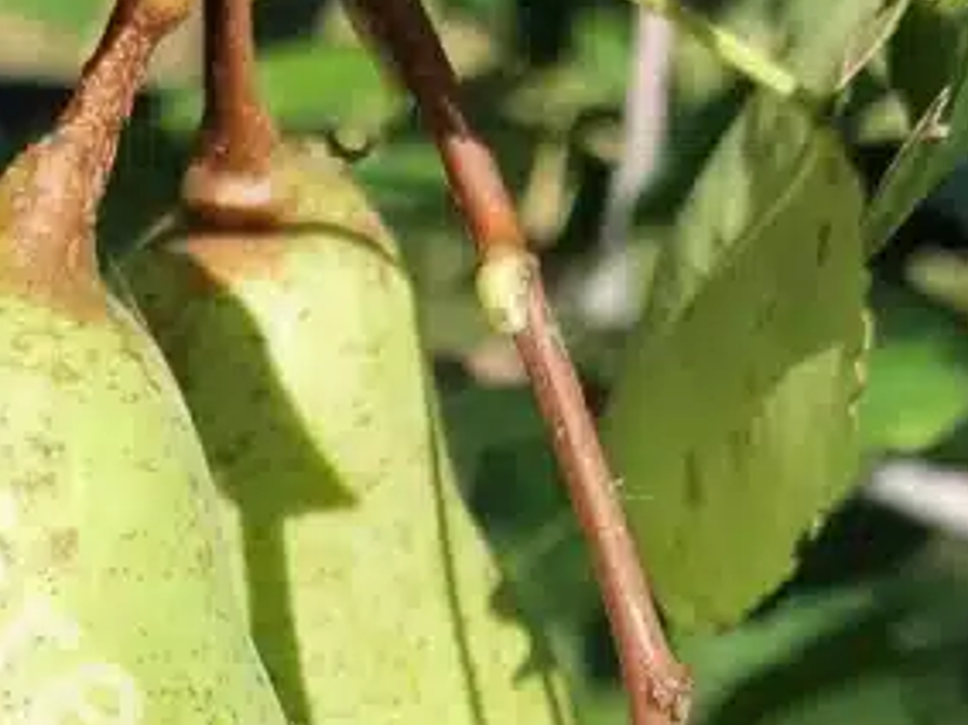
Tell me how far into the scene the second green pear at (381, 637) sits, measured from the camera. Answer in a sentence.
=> Its depth is about 13.7 inches.
